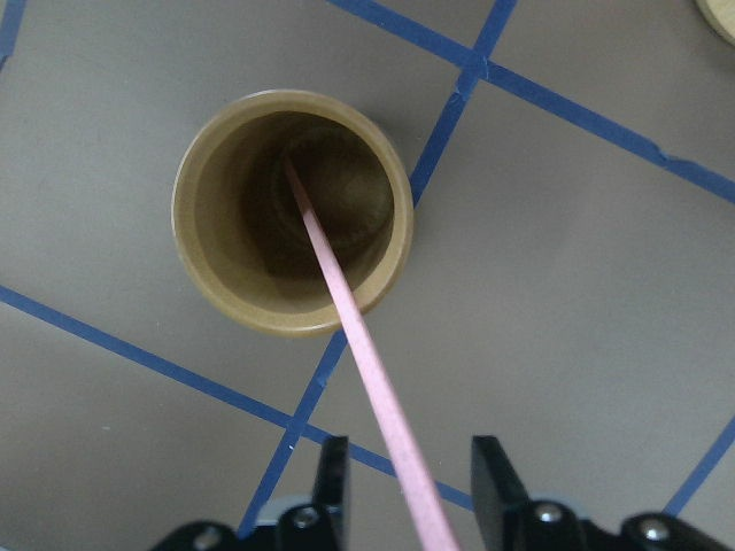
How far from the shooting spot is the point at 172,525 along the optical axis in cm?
36.0

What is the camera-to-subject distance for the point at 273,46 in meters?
0.279

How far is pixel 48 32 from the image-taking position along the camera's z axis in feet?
0.934

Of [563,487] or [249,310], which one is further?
[563,487]

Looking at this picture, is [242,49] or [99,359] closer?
[242,49]

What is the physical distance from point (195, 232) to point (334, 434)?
19.3 centimetres

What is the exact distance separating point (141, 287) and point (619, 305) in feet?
0.911

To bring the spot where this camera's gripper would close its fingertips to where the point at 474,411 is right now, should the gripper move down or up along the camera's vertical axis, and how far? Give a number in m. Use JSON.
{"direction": "down", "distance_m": 0.025}

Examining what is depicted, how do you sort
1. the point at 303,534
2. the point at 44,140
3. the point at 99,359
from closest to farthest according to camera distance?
the point at 303,534 → the point at 44,140 → the point at 99,359

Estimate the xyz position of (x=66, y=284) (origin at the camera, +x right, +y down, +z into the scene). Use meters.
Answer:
(-0.183, 0.005, 0.321)

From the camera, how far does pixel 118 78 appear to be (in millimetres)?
288

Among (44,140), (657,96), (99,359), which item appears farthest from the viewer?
(99,359)

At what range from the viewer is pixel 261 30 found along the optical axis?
27.7cm

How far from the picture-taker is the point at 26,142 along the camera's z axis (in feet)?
0.987

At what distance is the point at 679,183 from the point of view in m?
0.283

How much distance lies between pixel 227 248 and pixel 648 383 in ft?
0.831

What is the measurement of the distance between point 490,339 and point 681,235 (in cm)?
11.7

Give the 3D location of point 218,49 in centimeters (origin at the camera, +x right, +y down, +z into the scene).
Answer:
(-8.0, -11.9, 28.1)

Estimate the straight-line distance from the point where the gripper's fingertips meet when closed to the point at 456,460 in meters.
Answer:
0.188

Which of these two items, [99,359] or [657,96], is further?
[99,359]

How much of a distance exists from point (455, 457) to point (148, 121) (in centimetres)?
26.7

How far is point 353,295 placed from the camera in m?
0.183

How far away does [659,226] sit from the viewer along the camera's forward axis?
0.949ft

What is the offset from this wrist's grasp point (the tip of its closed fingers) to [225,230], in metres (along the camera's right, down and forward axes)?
(-0.069, -0.076, 0.052)

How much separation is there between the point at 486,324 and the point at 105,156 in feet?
0.776

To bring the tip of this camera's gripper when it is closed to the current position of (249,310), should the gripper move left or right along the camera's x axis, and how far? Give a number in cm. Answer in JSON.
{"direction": "left", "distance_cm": 5.4}

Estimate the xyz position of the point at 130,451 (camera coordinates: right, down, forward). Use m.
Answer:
(-0.156, 0.115, 0.347)
